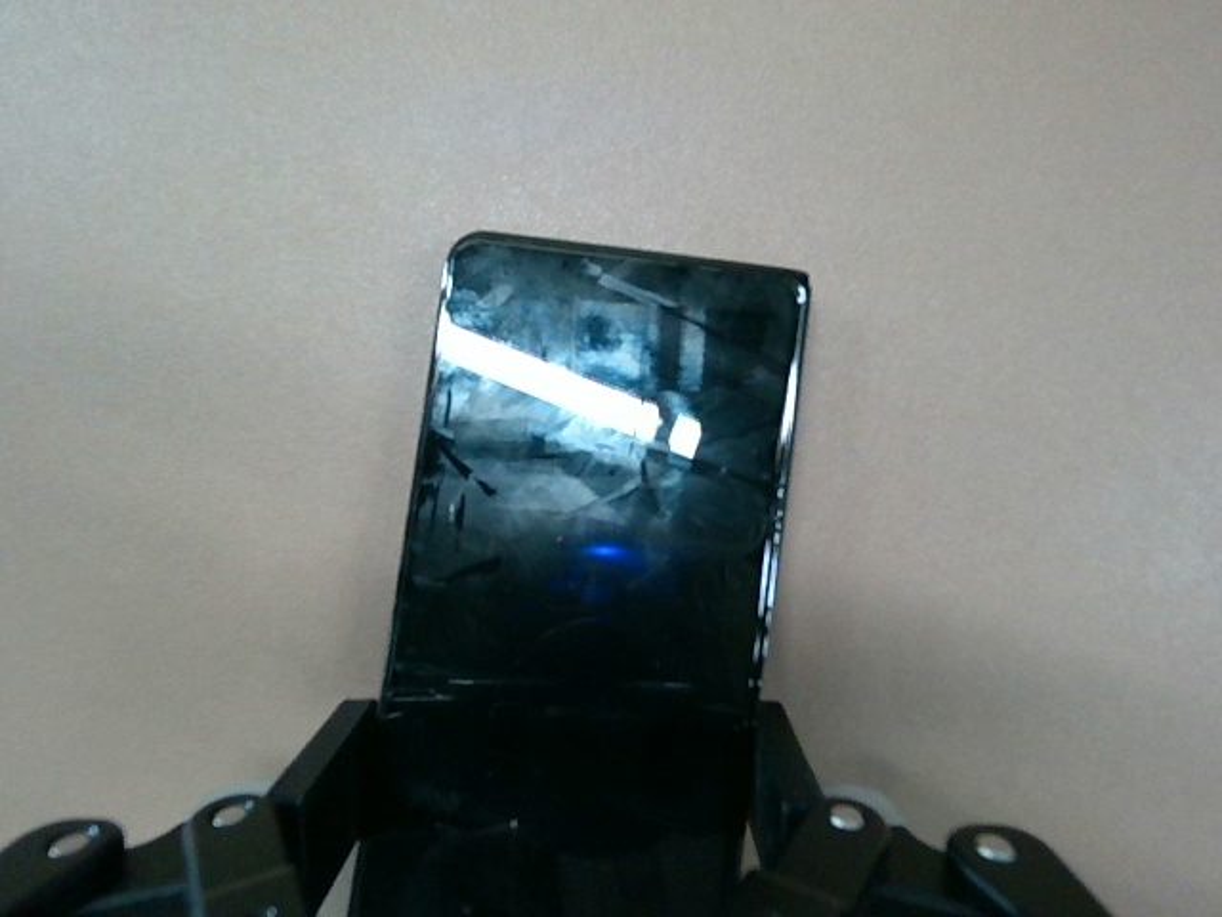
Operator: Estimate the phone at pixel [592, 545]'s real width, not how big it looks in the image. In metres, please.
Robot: 0.070 m
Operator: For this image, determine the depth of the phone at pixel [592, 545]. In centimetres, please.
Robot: 14.2 cm
